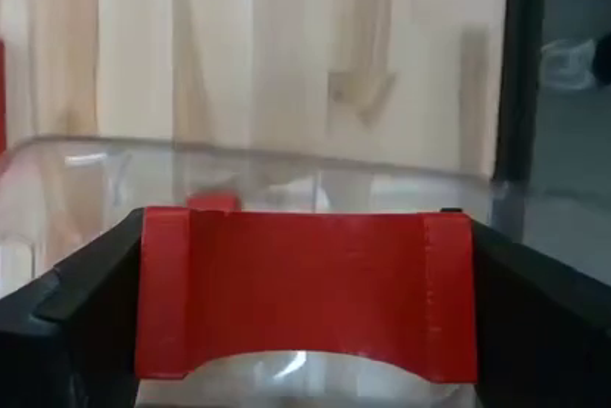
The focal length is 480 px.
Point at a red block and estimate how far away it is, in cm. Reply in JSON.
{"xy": [306, 290], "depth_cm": 8.9}
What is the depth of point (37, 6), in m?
0.28
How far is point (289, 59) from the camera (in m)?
0.28
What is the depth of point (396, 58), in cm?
27.2
